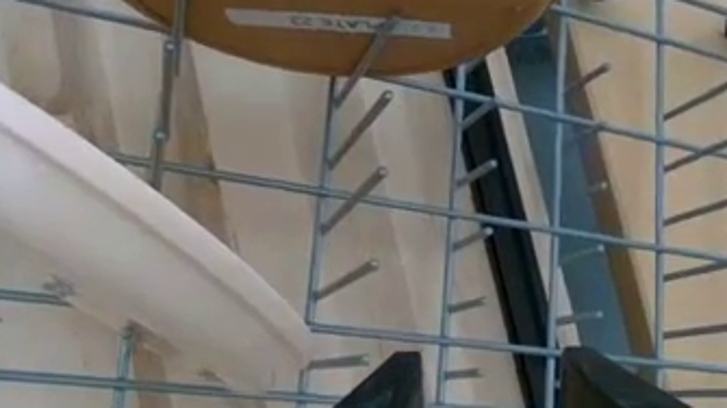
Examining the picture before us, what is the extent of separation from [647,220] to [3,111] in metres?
0.38

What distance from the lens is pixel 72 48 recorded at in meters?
0.38

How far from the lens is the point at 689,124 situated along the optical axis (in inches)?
18.04

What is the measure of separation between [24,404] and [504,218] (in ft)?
0.85

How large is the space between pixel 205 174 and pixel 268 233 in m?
0.04

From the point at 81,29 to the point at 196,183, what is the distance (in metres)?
0.10

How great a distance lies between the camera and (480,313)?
389 mm

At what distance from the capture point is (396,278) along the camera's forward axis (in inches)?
15.13

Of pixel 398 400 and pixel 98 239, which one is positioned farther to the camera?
pixel 98 239

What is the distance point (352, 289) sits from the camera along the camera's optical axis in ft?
1.24

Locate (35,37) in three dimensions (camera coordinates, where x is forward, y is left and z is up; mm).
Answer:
(372, 161, 81)

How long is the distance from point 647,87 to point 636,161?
2.10 inches

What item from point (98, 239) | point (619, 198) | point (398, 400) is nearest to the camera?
point (398, 400)

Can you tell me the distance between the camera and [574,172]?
0.43 metres

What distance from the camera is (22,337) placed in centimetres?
33.4

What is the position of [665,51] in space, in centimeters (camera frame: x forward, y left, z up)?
(47.0, -20.3, 10.2)

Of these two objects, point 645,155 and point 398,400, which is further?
point 645,155

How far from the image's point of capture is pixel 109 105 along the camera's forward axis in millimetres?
372

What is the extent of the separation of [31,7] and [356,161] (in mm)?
179

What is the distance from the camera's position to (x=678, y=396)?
40.6cm

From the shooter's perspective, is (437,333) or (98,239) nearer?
(98,239)

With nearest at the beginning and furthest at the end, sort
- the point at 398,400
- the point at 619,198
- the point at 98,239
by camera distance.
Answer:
the point at 398,400 < the point at 98,239 < the point at 619,198

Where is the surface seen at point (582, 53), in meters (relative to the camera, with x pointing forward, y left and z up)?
(0.451, -0.140, 0.095)
